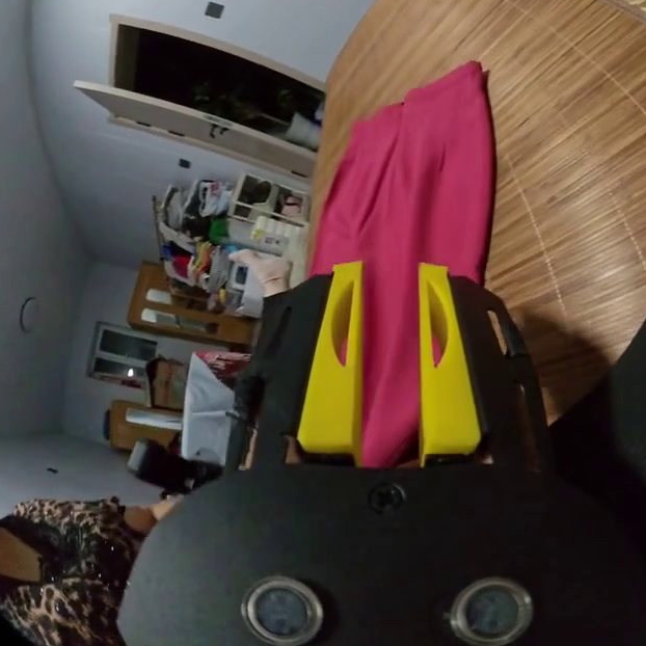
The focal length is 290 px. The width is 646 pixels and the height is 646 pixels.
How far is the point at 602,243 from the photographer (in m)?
0.162

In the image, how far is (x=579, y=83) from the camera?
6.04 inches

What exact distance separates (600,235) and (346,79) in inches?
50.93

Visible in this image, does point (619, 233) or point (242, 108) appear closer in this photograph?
point (619, 233)

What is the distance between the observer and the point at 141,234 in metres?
4.620

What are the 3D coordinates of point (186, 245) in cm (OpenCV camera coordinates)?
(-180.5, -92.8, 352.0)

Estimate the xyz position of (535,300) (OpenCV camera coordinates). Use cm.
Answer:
(20.2, -1.6, 22.7)

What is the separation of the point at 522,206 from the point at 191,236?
12.359ft

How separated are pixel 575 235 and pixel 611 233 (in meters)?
0.035

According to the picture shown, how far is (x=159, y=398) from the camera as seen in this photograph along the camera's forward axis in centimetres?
480.9

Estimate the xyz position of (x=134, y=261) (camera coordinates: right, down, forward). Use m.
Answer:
(-4.183, -1.159, 5.646)

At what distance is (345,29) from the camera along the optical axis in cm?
142.2

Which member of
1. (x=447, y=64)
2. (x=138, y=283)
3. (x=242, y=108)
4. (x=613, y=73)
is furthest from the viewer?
(x=138, y=283)

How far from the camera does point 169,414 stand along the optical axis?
4.622m

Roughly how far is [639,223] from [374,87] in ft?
2.794

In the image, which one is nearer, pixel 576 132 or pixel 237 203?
pixel 576 132

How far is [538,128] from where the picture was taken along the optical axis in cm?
21.2

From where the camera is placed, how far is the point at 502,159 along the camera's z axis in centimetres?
26.5

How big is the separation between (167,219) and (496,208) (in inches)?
154.33

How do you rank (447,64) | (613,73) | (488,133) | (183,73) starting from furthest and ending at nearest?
(183,73), (447,64), (488,133), (613,73)

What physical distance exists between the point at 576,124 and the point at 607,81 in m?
0.064

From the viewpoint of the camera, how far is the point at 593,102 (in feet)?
0.472

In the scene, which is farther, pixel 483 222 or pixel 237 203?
pixel 237 203
